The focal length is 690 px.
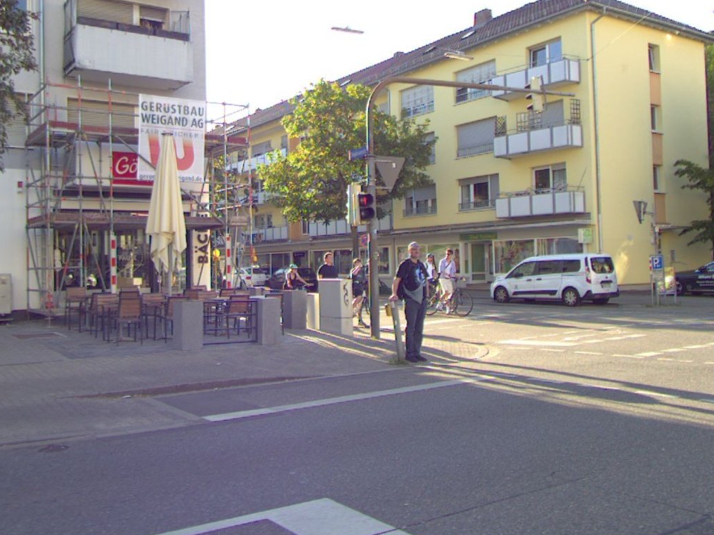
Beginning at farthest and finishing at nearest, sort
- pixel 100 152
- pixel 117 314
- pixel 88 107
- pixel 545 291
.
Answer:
pixel 545 291, pixel 100 152, pixel 88 107, pixel 117 314

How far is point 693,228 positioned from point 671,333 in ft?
69.6

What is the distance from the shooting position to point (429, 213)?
128 ft

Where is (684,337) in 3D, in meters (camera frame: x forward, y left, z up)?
(13.11, -5.63, -1.15)

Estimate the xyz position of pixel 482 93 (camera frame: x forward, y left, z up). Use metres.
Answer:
(35.82, -6.20, 8.50)

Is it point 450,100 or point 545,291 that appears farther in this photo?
point 450,100

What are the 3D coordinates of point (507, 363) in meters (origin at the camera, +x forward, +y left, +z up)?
(10.25, -2.06, -1.30)

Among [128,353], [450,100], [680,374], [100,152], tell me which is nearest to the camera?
[680,374]

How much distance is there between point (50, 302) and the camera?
53.3ft

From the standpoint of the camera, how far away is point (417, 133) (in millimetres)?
33758

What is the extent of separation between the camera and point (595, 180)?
3183 cm

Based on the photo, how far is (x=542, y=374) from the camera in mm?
9214

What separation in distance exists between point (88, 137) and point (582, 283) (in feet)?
56.8

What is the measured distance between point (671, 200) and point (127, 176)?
27860mm

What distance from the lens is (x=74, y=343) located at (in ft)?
37.6

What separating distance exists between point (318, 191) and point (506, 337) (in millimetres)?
26914

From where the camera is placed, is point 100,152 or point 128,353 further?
point 100,152

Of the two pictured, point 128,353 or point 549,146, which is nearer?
point 128,353

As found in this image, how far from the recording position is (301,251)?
5089 cm

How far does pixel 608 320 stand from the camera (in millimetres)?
16800

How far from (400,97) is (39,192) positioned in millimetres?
27395

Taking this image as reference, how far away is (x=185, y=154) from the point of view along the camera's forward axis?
55.1 ft

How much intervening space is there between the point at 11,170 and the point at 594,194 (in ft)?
79.6
